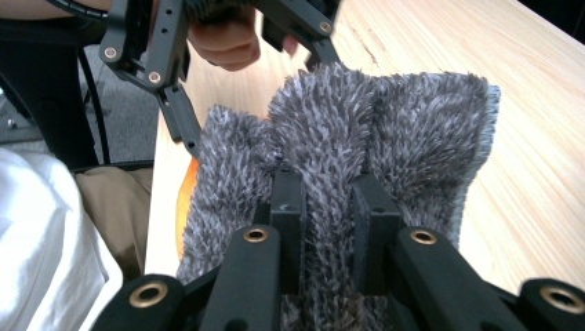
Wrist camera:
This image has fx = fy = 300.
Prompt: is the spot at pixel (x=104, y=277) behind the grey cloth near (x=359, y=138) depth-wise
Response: yes

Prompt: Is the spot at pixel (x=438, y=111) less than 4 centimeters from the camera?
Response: no

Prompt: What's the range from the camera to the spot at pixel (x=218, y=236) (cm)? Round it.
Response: 10

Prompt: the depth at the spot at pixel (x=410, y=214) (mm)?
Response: 102

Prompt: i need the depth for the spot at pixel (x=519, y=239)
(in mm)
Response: 239

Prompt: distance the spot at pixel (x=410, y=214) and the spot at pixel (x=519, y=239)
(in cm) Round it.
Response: 20

